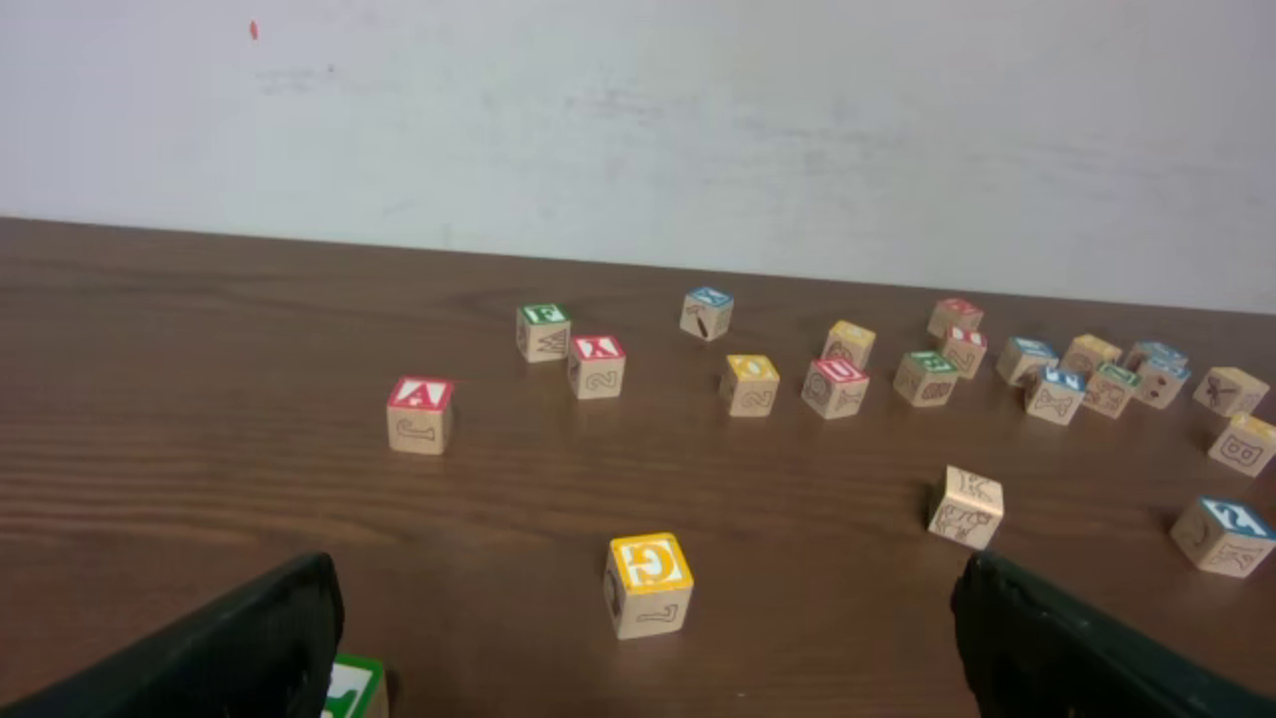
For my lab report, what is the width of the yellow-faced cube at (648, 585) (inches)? 1.5 inches
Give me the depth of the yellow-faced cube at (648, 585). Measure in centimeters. 26.8 centimeters
